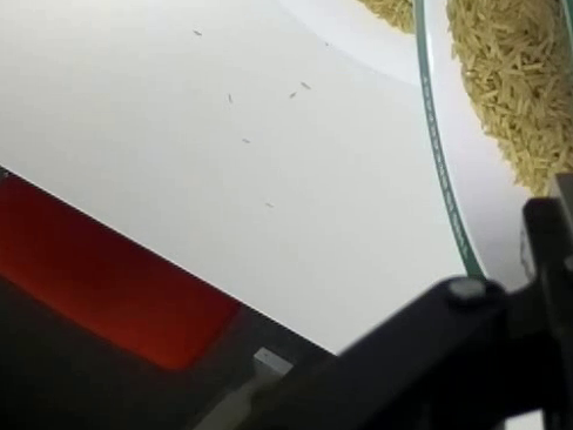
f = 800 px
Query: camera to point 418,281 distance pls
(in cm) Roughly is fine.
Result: about 63 cm
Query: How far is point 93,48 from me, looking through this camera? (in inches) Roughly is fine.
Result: about 29 in
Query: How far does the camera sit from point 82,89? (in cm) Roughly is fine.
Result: about 80 cm
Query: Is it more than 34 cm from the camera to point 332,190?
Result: yep
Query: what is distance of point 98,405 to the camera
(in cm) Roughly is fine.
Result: about 440 cm
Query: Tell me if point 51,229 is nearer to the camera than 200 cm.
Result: yep
